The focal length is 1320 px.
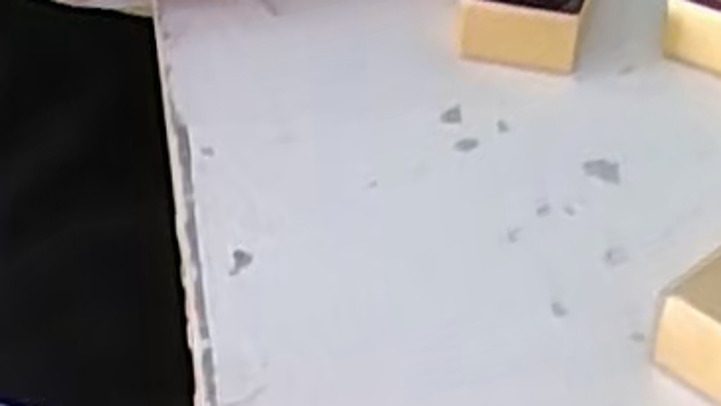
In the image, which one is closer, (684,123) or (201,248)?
(201,248)

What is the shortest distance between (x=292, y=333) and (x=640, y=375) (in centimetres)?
12.1

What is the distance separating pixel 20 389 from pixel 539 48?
38.6 centimetres

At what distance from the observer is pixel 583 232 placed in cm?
52.8

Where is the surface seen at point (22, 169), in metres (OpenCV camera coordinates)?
(-0.195, -0.019, 0.753)

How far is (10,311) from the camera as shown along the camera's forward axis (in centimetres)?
76.4

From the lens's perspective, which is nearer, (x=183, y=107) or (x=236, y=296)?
(x=236, y=296)

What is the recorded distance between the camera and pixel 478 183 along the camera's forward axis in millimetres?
543

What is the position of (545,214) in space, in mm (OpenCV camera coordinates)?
(74, 5, 533)

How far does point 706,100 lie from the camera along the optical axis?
0.61m

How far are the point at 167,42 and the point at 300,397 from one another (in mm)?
251

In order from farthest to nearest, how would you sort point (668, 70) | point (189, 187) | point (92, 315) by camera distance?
point (92, 315) > point (668, 70) > point (189, 187)

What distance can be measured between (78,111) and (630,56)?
15.36 inches

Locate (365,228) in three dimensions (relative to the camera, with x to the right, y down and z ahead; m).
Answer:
(0.002, 0.010, 0.514)

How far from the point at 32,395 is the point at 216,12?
28.8 centimetres

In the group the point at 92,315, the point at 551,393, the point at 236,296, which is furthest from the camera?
the point at 92,315

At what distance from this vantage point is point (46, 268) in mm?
758

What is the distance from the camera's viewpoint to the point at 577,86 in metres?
0.61

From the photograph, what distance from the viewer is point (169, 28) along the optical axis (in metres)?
0.64

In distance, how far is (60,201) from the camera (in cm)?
75.2

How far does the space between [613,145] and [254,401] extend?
0.21 m

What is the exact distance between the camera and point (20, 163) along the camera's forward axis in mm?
754
